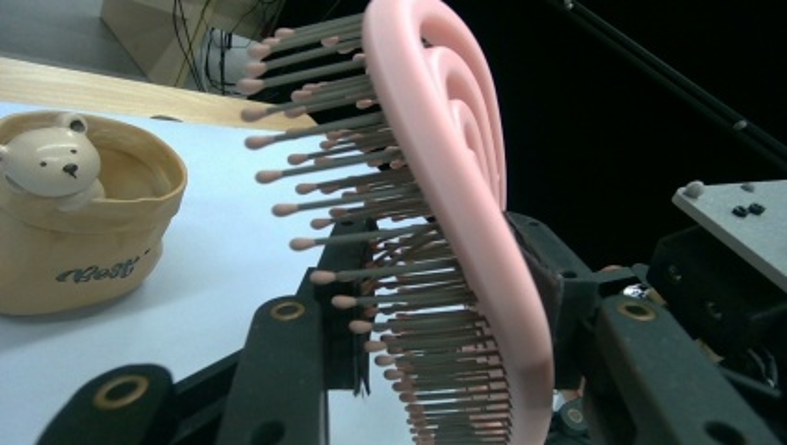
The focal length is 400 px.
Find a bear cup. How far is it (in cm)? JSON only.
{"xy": [84, 223], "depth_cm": 17.2}
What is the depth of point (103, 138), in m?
0.21
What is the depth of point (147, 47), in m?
1.53
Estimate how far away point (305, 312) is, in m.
0.07
